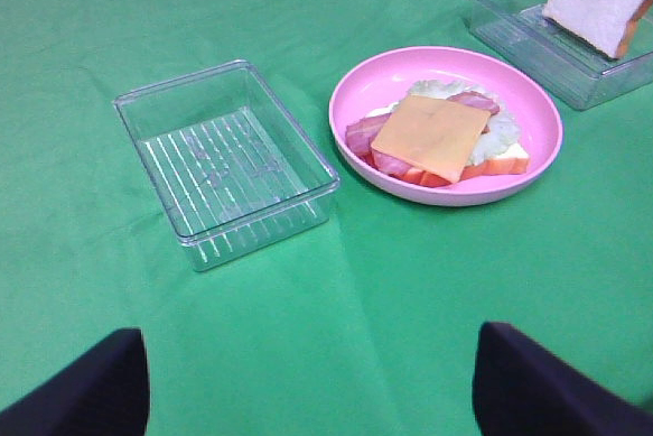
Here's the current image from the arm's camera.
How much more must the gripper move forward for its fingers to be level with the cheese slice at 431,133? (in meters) 0.384
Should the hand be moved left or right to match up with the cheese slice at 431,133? right
